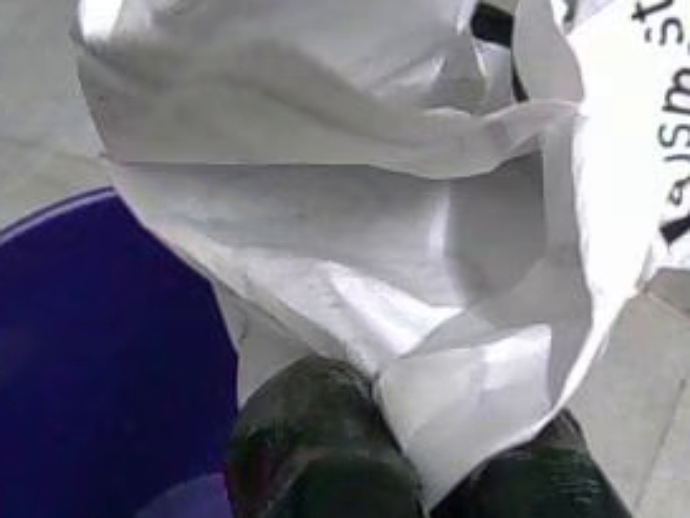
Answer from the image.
Question: Report the depth value at pixel (342, 309). Answer in a sentence.
Answer: It's 10 cm away.

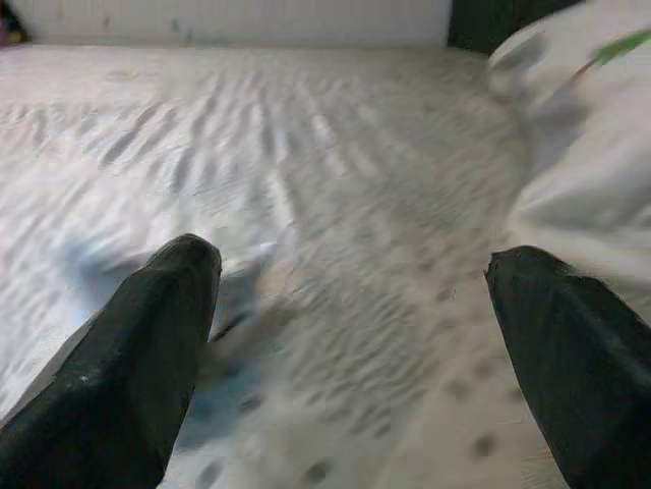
Question: Report the depth value at the blurred cloth seen at (239, 305). Answer in a sentence.
Answer: It's 19 cm away.

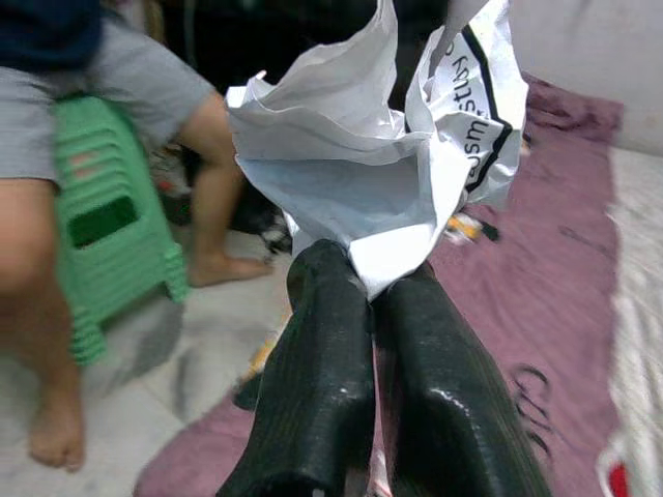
Question: Report the depth value at pixel (451, 245). Answer in a sentence.
Answer: It's 69 cm away.

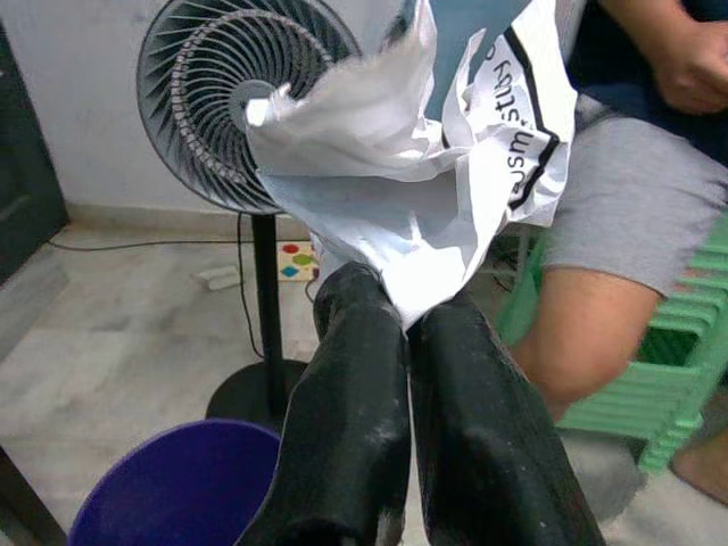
Question: Report the depth value at the crumpled white paper seen at (410, 171). Answer in a sentence.
Answer: It's 9 cm away.

